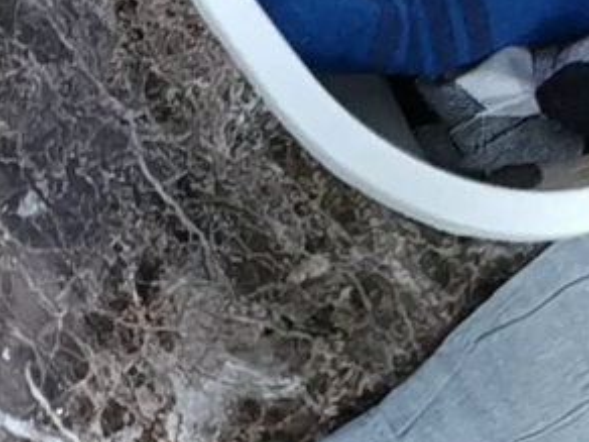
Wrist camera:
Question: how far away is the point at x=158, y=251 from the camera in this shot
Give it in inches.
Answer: 7.6in.

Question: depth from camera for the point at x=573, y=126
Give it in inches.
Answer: Close to 6.0in.

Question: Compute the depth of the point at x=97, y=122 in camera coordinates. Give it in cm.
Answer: Looks like 19.9cm.

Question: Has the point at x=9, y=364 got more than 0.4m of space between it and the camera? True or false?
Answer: false

